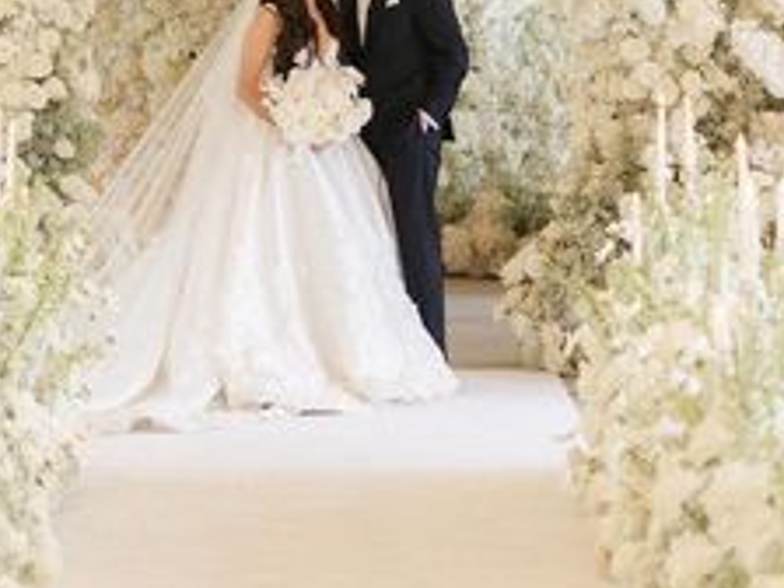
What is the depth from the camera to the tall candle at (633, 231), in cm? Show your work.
Edges: (632, 191), (636, 262)
Actual size parallel to the image plane ≈ 21.2 cm
Size in pixels = √((636 − 632)² + (262 − 191)²) = 71 px
Focal length ≈ 3420 px
Depth = focal length × actual size ÷ size in pixels = 3420 × 21.2 ÷ 71 = 1021.2 cm
